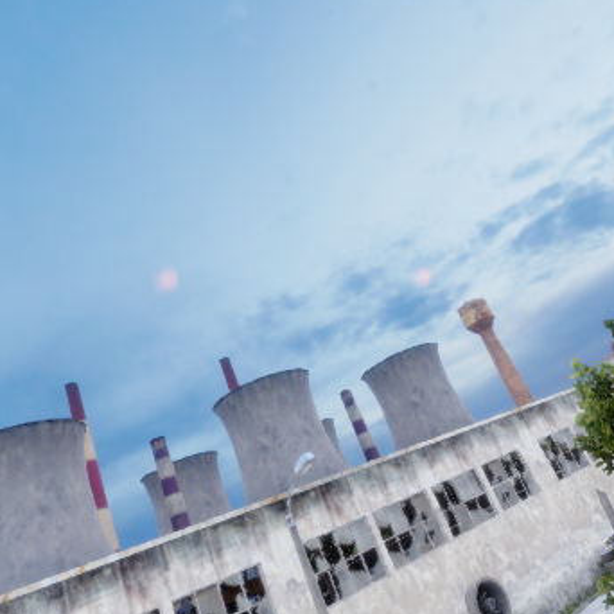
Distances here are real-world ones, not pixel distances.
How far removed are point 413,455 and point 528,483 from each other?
118 ft

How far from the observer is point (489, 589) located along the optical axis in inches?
1101

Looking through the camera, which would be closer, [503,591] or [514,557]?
[503,591]

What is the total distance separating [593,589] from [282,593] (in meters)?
18.1

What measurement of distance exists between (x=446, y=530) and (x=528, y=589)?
17.5 feet

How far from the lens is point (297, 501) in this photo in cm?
2524

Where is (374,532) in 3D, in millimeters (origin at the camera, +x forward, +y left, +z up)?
(26380, -3045, -10129)

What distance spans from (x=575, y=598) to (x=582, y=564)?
84.6 inches

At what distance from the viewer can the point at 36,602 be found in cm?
1897

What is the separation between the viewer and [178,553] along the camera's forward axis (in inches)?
859

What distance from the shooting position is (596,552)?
1293 inches

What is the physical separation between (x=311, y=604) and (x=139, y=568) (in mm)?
7043

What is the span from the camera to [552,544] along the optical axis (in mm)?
31420

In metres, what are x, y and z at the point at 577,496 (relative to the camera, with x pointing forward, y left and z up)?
(34.40, -16.01, -11.19)

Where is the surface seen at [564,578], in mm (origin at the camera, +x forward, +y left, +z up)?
(30611, -13482, -14196)

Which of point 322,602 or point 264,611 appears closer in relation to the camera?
point 322,602

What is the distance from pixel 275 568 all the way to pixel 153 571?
4.88 m

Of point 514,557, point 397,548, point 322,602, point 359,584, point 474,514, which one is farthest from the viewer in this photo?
point 474,514

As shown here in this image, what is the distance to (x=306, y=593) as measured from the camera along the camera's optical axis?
23.4m

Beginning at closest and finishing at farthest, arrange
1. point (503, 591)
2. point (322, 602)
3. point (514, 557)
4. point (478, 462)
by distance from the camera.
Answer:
point (322, 602), point (503, 591), point (514, 557), point (478, 462)

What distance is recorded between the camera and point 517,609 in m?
28.1

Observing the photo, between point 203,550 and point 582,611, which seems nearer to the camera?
point 203,550

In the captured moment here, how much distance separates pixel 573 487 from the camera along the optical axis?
34.7 m
